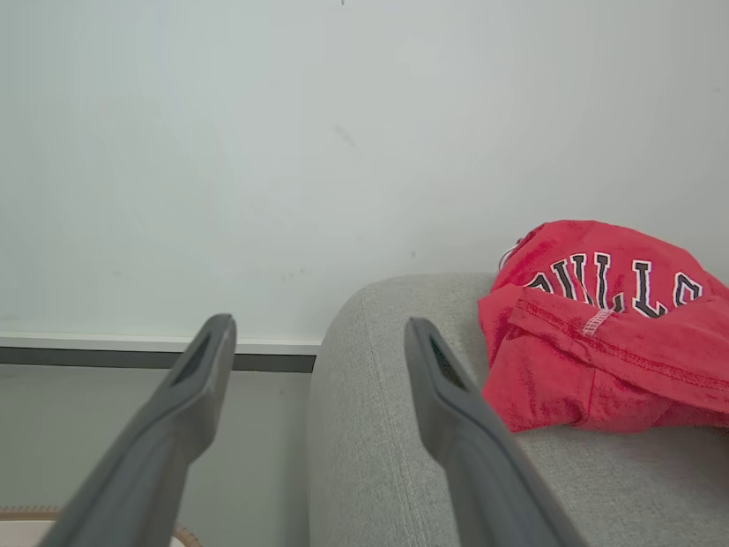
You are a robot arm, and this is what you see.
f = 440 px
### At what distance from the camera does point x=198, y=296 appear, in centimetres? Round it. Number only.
71

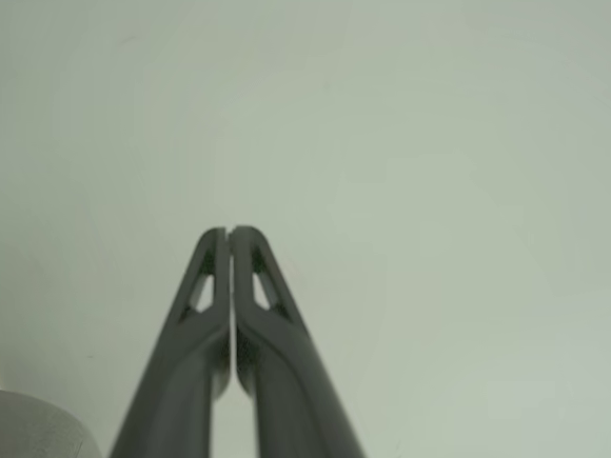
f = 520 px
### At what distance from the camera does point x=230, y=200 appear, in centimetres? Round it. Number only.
73

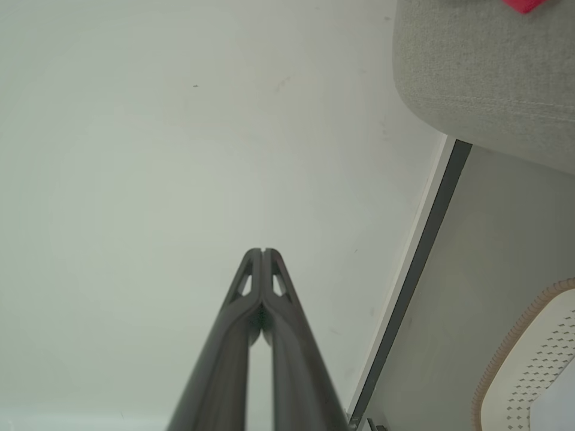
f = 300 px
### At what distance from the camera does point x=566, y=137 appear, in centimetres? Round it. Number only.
19

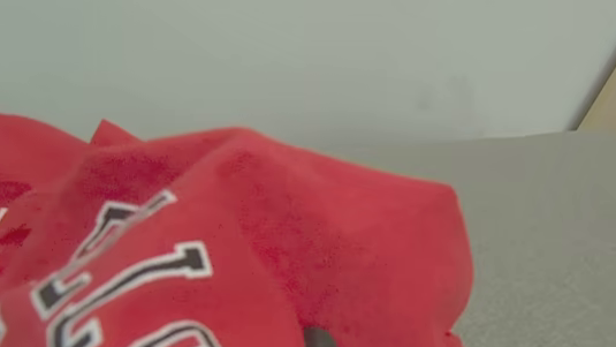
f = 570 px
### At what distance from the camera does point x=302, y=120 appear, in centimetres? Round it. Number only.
77

